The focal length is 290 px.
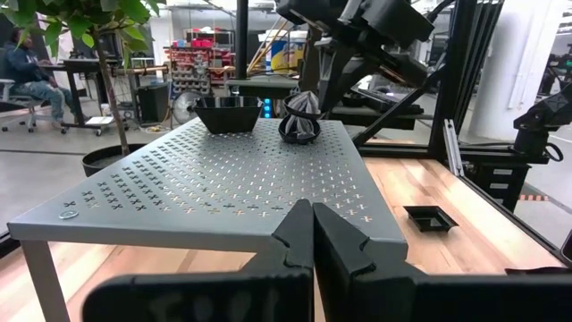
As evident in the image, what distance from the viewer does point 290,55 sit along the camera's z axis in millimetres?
1069

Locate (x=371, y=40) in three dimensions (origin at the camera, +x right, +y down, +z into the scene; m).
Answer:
(0.092, -0.136, 0.319)

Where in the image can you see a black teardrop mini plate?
(300, 131)

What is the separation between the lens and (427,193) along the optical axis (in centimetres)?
58.4

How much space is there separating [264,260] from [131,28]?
0.409 metres

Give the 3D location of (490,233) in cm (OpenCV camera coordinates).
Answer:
(32.5, 11.3, 46.1)

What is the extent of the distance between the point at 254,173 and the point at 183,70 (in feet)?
11.548

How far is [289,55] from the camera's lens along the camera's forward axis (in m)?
1.072

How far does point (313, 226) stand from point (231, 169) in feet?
0.537

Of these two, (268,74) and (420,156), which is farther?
(268,74)

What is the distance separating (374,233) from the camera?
0.475ft

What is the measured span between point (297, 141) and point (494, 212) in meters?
0.433

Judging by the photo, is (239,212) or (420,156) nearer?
(239,212)

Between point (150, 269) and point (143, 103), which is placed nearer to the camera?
point (150, 269)

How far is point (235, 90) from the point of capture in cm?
95.1

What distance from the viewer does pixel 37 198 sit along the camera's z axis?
6.358 ft

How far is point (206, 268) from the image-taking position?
13.76 inches

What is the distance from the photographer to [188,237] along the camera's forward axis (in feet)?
0.502
